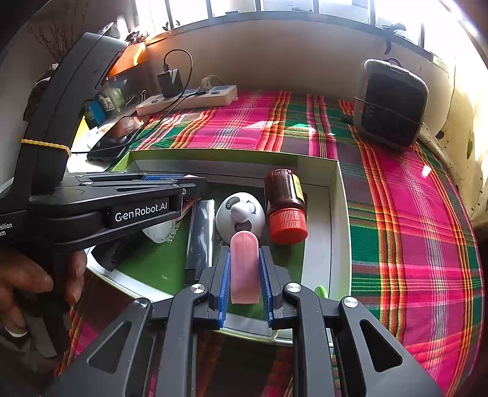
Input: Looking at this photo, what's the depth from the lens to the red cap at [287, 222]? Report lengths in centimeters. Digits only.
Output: 12.4
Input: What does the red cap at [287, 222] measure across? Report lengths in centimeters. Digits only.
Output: 2.6
